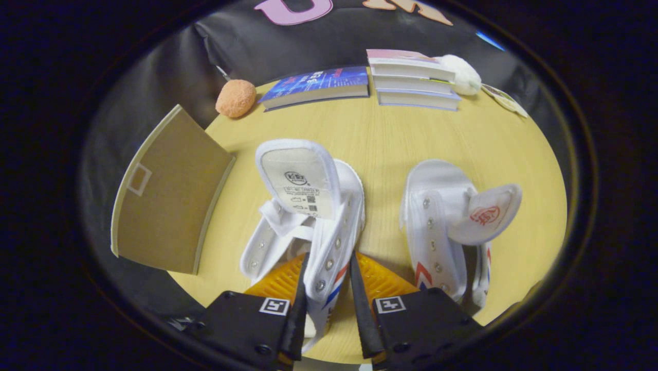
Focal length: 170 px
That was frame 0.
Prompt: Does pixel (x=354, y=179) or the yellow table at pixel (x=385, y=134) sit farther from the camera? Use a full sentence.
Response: In this photo, of pixel (x=354, y=179) and the yellow table at pixel (x=385, y=134), the more distant one is the yellow table at pixel (x=385, y=134).

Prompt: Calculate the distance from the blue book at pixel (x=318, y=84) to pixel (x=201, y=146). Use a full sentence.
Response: The estimated distance from pixel (x=201, y=146) to the blue book at pixel (x=318, y=84) is 0.271 metres.

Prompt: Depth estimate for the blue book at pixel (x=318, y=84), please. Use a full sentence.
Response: Along the camera's viewing axis, the blue book at pixel (x=318, y=84) is 0.291 metres out.

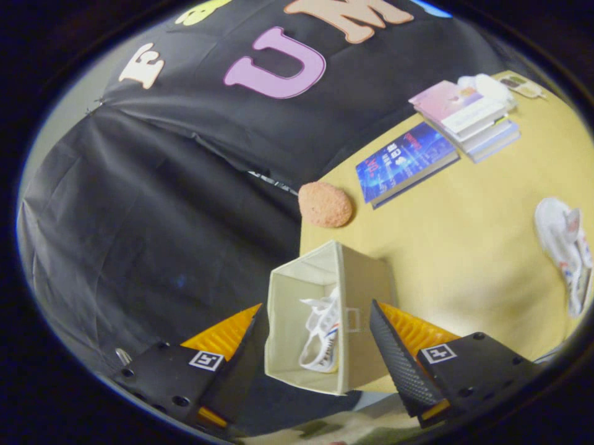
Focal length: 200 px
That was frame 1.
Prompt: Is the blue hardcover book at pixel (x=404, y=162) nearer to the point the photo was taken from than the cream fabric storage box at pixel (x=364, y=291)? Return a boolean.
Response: False

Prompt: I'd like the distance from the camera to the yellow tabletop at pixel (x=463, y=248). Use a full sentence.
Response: The picture puts the yellow tabletop at pixel (x=463, y=248) at a depth of 0.258 metres.

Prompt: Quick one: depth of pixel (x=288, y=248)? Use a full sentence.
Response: Seen from the camera, pixel (x=288, y=248) lies at a depth of 0.884 metres.

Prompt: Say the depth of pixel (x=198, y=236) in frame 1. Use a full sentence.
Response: The distance between the lens and pixel (x=198, y=236) in frame 1 is 0.637 metres.

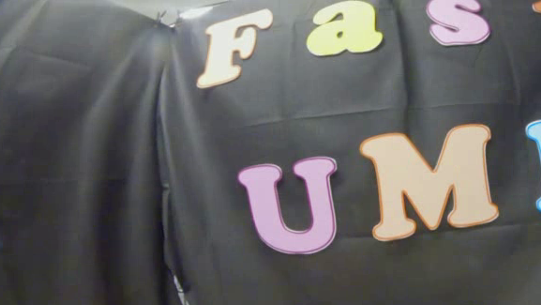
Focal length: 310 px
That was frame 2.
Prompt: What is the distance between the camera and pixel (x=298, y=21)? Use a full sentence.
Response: Pixel (x=298, y=21) is at a depth of 0.940 metres.

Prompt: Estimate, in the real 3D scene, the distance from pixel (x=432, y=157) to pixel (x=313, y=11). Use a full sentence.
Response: In the real scene, pixel (x=432, y=157) and pixel (x=313, y=11) are separated by 0.663 metres, point to point.

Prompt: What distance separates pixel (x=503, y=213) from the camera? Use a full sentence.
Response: Measured from the camera, pixel (x=503, y=213) is 0.597 metres away.

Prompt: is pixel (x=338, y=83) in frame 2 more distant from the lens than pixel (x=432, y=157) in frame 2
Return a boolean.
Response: True

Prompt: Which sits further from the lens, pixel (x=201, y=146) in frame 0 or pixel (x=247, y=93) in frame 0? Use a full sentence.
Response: Between pixel (x=247, y=93) in frame 0 and pixel (x=201, y=146) in frame 0, the one lying at greater depth is pixel (x=247, y=93) in frame 0.

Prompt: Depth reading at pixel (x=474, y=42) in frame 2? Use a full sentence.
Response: The depth of pixel (x=474, y=42) in frame 2 is 0.696 metres.

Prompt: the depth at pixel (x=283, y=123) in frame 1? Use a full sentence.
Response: The distance between the camera and pixel (x=283, y=123) in frame 1 comes out to 0.679 metres.

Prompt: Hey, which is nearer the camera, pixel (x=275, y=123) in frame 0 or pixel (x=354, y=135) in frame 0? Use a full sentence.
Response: Measured from the camera, the closer of pixel (x=275, y=123) in frame 0 and pixel (x=354, y=135) in frame 0 is pixel (x=354, y=135) in frame 0.

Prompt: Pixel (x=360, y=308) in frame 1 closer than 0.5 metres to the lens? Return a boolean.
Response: True

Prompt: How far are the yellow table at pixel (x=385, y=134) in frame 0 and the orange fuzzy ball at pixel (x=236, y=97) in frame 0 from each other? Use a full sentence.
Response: The actual distance between the yellow table at pixel (x=385, y=134) in frame 0 and the orange fuzzy ball at pixel (x=236, y=97) in frame 0 is close to 0.399 metres.

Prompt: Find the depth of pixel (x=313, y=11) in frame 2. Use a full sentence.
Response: In camera coordinates, pixel (x=313, y=11) in frame 2 has a depth of 0.925 metres.

